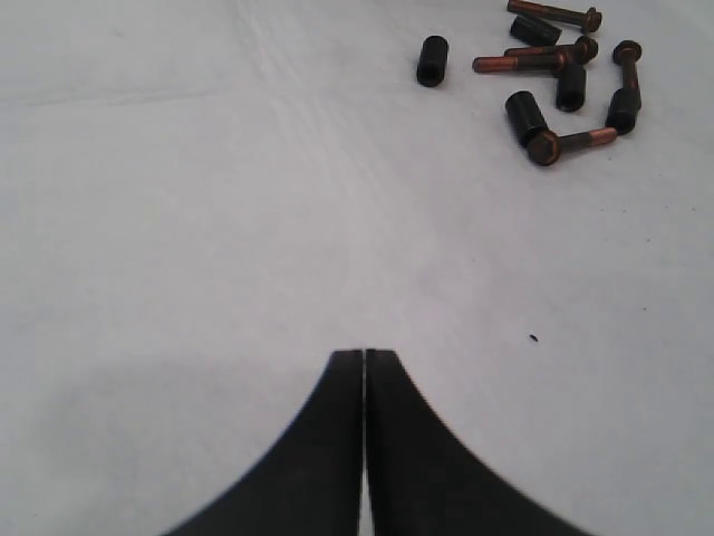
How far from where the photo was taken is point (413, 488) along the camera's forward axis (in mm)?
68

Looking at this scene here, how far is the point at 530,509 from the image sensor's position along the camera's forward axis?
0.208 feet

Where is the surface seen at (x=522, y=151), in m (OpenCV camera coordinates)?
(0.104, -0.059, 0.348)

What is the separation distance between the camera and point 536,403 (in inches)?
9.47

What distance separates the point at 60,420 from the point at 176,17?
0.26m

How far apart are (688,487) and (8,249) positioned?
30.0cm

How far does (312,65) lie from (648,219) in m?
0.23

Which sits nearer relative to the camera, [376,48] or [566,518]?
[566,518]

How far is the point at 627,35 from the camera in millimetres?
481

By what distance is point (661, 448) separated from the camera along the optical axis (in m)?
0.24

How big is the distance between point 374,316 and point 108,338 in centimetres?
11.0

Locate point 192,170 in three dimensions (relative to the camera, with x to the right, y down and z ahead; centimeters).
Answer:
(-8.3, -3.7, 27.8)

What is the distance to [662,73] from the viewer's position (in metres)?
0.45

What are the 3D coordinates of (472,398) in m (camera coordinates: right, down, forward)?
(0.049, 0.065, 0.235)

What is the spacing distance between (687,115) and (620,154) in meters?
0.10

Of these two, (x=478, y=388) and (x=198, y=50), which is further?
(x=198, y=50)

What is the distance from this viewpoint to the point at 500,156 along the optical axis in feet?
1.12

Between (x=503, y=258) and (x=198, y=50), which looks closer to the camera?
(x=503, y=258)

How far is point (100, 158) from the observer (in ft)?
0.89

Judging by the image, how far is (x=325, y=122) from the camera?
323 mm

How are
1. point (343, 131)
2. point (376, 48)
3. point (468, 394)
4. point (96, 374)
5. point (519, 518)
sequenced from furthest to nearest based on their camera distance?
1. point (376, 48)
2. point (343, 131)
3. point (468, 394)
4. point (96, 374)
5. point (519, 518)

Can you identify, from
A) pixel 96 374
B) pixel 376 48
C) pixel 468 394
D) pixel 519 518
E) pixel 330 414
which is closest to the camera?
pixel 519 518

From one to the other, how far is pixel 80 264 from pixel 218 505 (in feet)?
0.65
